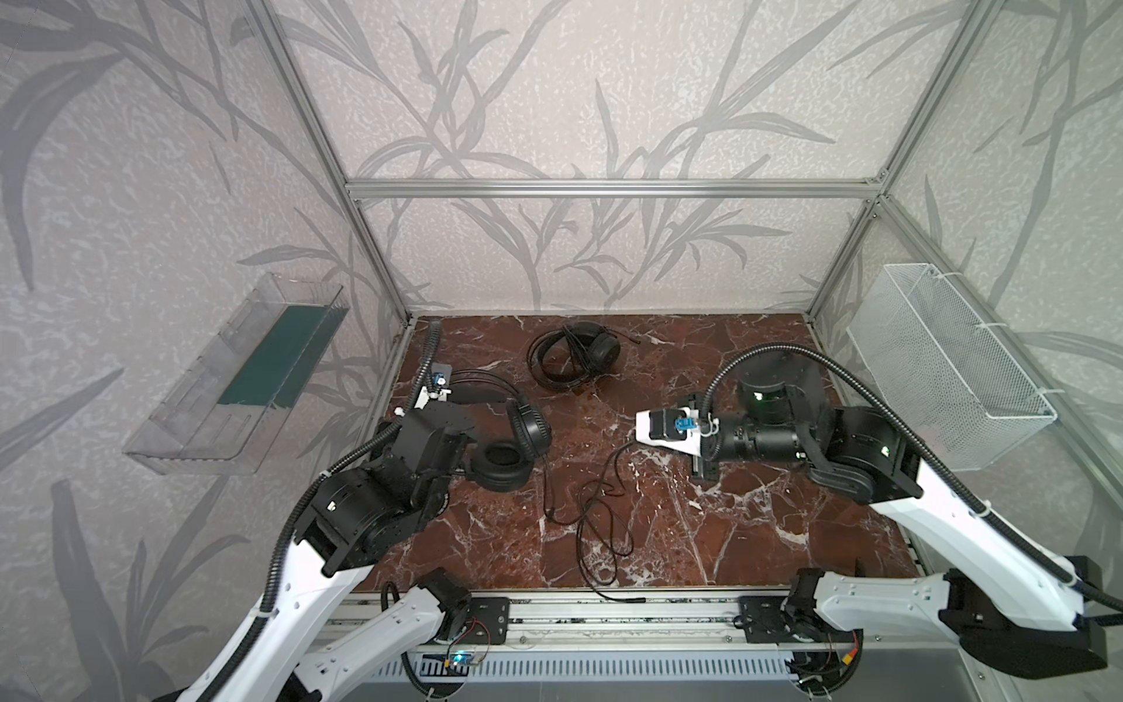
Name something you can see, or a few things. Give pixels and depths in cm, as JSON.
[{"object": "green mat in bin", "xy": [274, 374], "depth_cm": 63.1}, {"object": "aluminium frame crossbar", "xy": [827, 189], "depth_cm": 95.8}]
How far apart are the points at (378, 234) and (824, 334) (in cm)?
123.9
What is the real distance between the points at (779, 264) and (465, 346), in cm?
87.3
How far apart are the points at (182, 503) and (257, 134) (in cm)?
60.0
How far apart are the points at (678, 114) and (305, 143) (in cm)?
74.8
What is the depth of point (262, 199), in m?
0.750
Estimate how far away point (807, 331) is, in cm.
122.6
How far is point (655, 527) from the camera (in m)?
0.863
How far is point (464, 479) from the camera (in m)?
0.687
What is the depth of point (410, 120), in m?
0.868
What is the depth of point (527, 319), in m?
1.227
